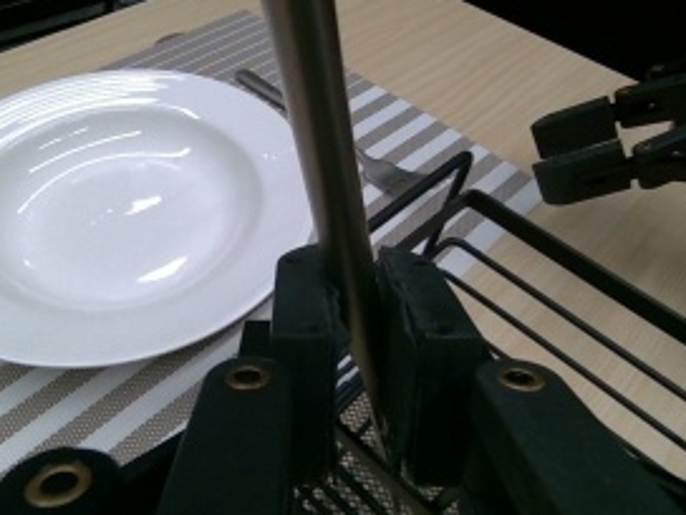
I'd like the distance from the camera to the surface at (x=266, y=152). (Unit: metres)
0.313 metres

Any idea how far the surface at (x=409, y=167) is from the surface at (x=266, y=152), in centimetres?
10.0 centimetres

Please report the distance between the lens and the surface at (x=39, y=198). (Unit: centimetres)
29.9 centimetres

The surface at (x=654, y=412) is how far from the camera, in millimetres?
266 millimetres

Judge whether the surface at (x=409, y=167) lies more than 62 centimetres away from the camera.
no

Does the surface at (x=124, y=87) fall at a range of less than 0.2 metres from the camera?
no

